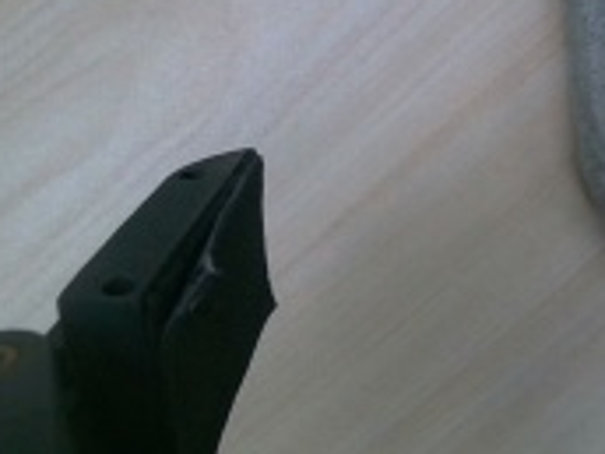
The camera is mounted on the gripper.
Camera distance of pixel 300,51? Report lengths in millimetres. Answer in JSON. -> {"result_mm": 180}
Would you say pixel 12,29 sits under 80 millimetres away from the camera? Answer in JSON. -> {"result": false}
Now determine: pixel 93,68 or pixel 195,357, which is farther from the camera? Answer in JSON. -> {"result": "pixel 93,68"}
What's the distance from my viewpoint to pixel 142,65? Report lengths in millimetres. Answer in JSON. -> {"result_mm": 183}
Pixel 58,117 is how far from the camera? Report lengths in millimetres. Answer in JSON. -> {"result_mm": 186}
